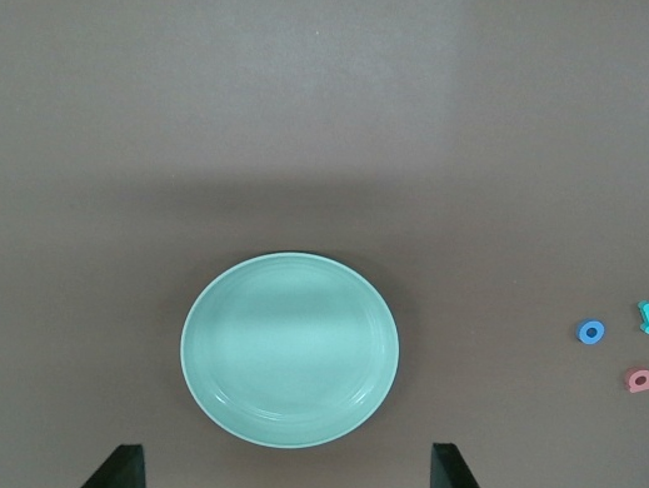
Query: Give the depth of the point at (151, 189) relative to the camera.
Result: Around 0.418 meters
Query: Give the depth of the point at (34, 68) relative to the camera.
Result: Around 0.389 meters
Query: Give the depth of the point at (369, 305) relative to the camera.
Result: Around 0.443 meters
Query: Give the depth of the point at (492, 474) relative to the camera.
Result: Around 0.514 meters
